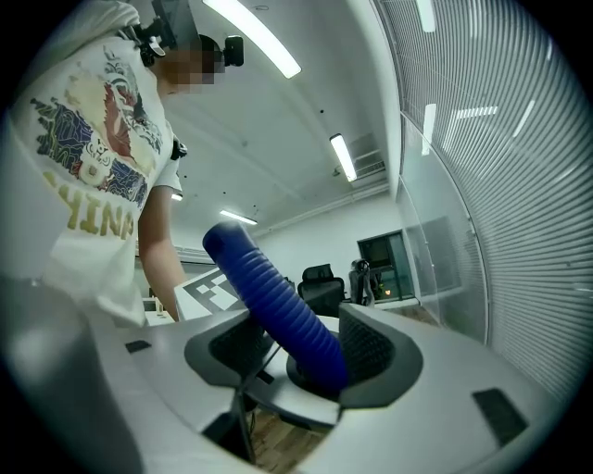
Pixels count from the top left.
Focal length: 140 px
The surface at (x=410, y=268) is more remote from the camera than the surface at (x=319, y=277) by 1.5 meters.
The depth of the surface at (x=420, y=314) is 2.0 meters.
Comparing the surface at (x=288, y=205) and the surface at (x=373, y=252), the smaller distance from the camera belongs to the surface at (x=373, y=252).
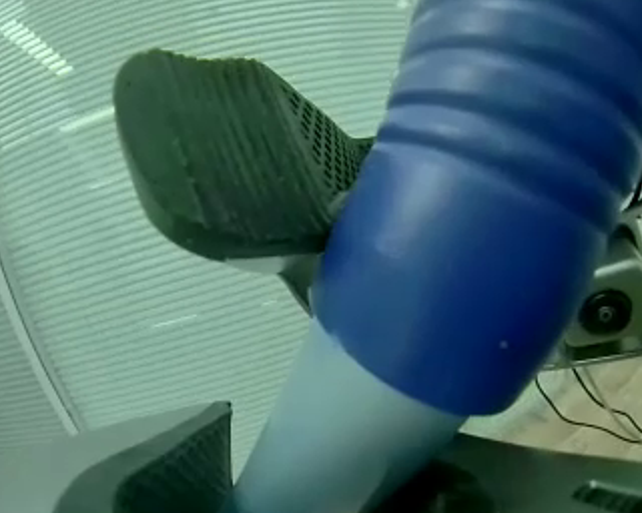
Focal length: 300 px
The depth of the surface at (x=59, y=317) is 0.6 meters.
